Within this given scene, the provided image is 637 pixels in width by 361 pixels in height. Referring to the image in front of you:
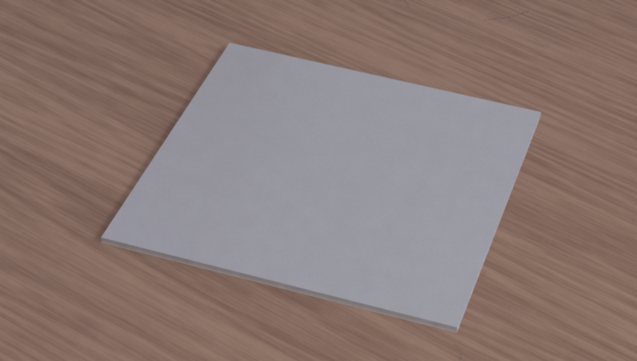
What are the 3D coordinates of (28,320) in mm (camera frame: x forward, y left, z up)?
(469, 77, -37)

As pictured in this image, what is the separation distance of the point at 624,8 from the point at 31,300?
0.24 m

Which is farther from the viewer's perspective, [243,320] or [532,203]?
[532,203]

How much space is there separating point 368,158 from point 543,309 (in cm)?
7.7

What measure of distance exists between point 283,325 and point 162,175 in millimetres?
70

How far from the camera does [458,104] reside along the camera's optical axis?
549 millimetres

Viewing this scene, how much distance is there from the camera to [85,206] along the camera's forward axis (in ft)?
1.66

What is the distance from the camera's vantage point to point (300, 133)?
534 millimetres

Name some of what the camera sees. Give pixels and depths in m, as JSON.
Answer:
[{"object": "tile", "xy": [331, 185], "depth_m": 0.515}]

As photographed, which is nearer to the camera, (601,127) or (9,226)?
(9,226)

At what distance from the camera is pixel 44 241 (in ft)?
1.62

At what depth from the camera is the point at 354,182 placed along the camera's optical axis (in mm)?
517

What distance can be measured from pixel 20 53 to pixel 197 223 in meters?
0.10

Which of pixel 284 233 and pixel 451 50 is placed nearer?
pixel 284 233

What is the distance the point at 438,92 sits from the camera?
0.55 meters

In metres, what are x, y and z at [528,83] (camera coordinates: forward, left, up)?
(0.562, -0.067, 0.031)

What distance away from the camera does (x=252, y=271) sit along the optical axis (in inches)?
19.06

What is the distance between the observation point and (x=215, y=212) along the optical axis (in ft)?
1.65
